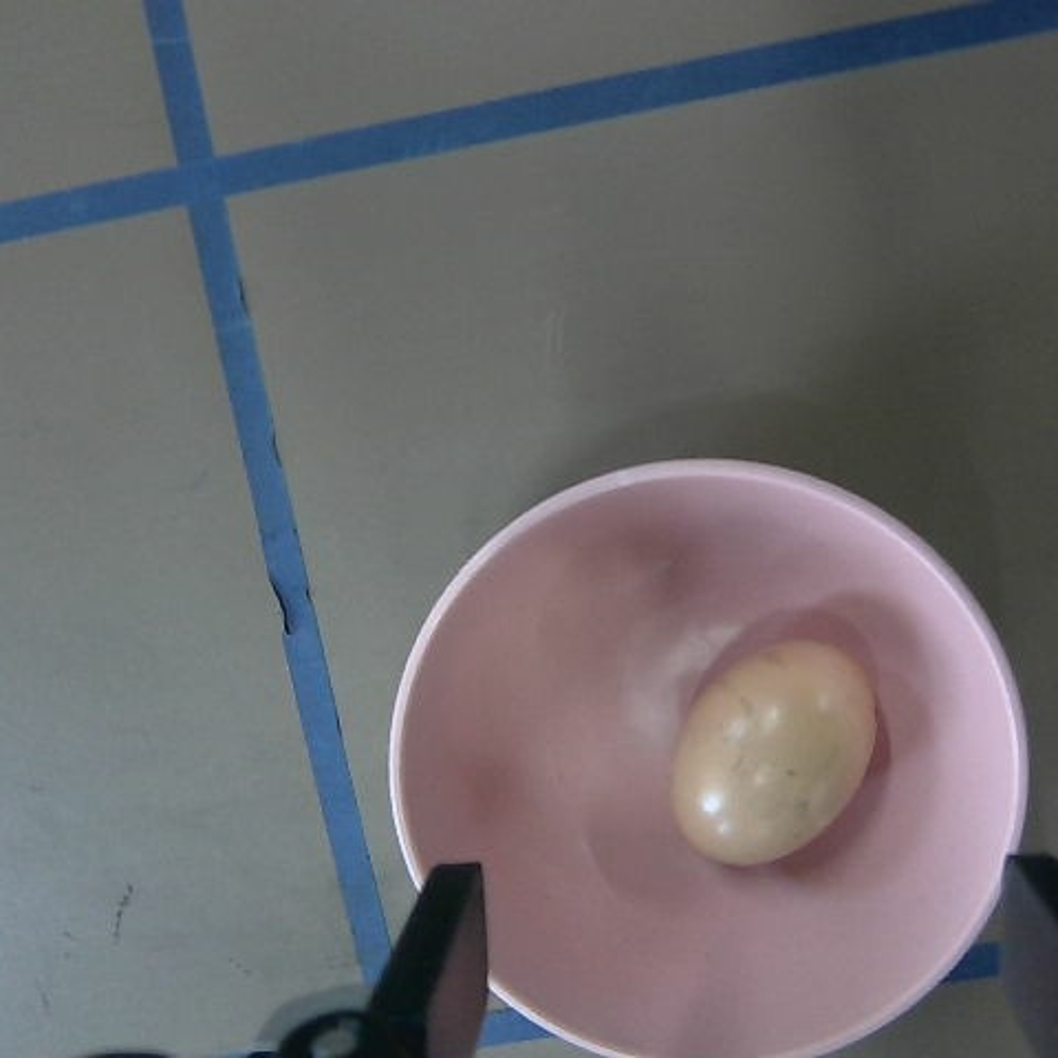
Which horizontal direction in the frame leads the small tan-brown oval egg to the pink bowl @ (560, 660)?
left
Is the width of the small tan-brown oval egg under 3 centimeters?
no
